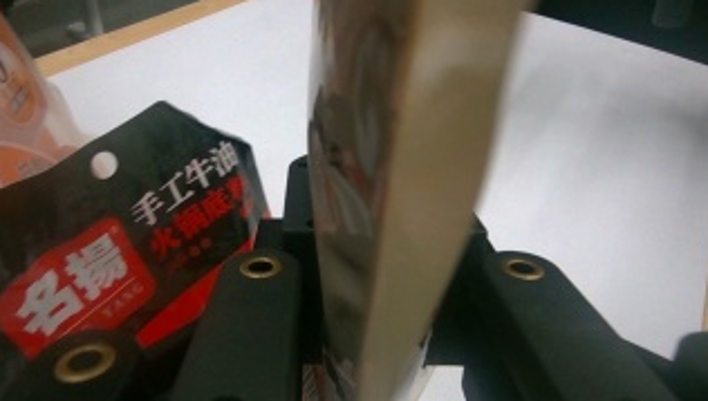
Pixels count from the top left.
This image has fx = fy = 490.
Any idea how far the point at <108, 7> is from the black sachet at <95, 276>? 227.1 centimetres
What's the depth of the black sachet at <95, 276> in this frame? 14.1 centimetres
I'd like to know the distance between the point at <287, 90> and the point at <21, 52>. 24.9 centimetres
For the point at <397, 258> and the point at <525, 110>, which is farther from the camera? the point at <525, 110>
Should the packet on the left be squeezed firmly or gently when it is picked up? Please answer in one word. Gently
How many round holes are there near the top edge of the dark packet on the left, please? There is one round hole near its top edge.
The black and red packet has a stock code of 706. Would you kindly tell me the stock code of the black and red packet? It is 706.
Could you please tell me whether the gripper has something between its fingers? Yes, it does.
